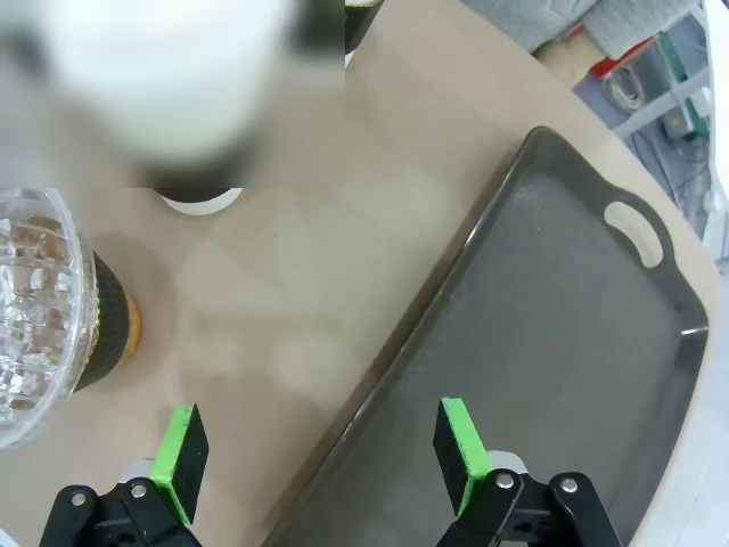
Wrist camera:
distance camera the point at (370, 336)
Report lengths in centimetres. 26.1 cm
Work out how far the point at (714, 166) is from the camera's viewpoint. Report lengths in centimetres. 166.4 cm
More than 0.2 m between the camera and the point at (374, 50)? yes
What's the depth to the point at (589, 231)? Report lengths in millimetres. 320 mm
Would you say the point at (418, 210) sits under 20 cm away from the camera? no
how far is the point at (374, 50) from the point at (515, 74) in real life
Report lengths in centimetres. 13.7 cm
